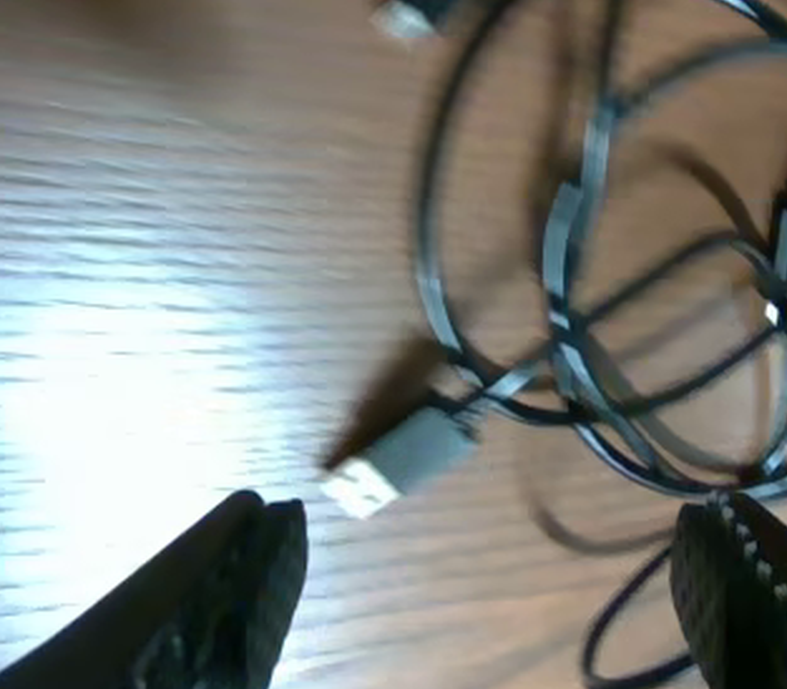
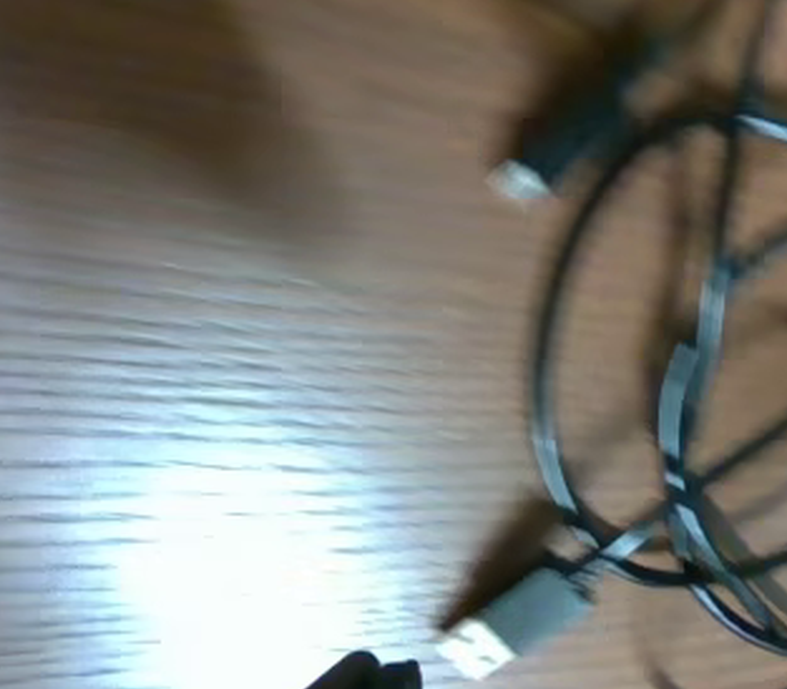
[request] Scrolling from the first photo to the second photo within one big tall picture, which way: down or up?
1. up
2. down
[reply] 1
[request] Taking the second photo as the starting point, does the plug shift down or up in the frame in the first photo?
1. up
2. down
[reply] 1
